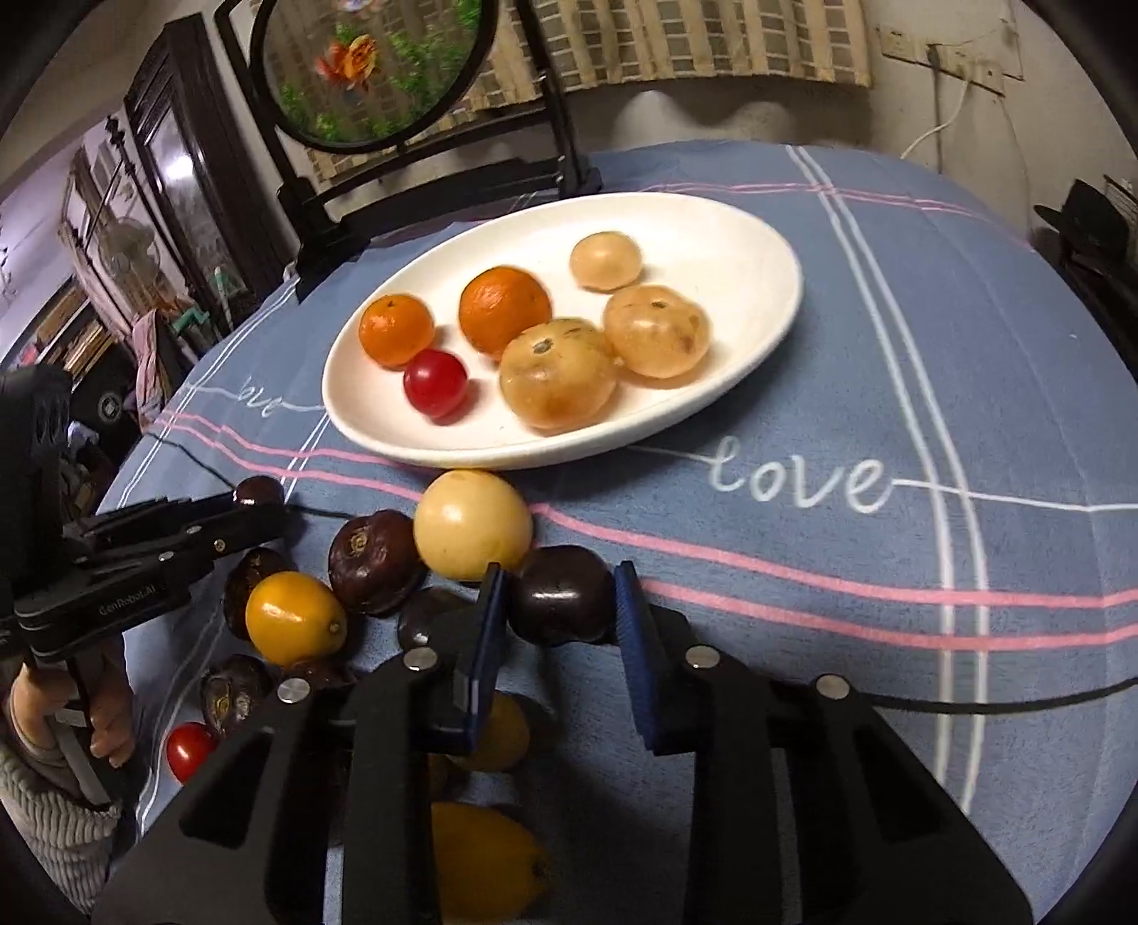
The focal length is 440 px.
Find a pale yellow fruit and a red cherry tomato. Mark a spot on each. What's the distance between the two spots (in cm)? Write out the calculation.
Pale yellow fruit: at (474, 524), depth: about 12.9 cm
Red cherry tomato: at (436, 383), depth: about 17.8 cm
Difference in the image plane: about 5.9 cm
Depth difference = 17.8 - 12.9 = 4.9 cm
Distance = sqrt(difference in the image plane^2 + depth difference^2) = sqrt(5.9^2 + 4.9^2) = 7.7 cm
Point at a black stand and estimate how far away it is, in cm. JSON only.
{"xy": [474, 183], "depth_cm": 36.7}
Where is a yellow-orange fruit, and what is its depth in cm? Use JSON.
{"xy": [296, 616], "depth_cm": 12.2}
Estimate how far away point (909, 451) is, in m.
0.12
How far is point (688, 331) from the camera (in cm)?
15.1
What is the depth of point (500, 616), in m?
0.11
